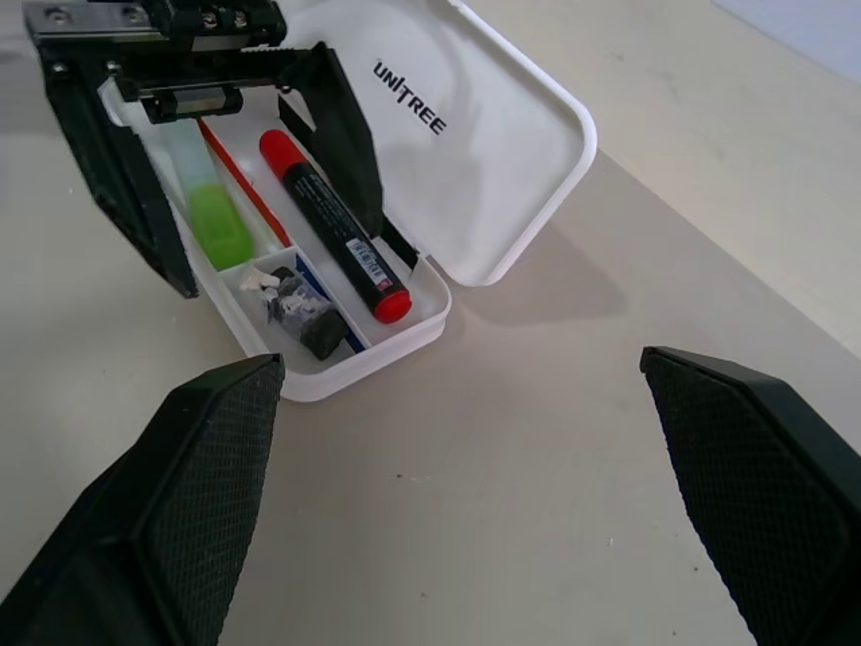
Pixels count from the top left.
Give me the depth of the green marker seen at x=222, y=236. Answer in centimetres.
Around 22.3 cm.

Looking at this photo, what's the depth of the red marker seen at x=369, y=272 in centimetres?
Around 22.8 cm.

How broad is the red marker seen at x=369, y=272 in centimetres?
Around 1.7 cm.

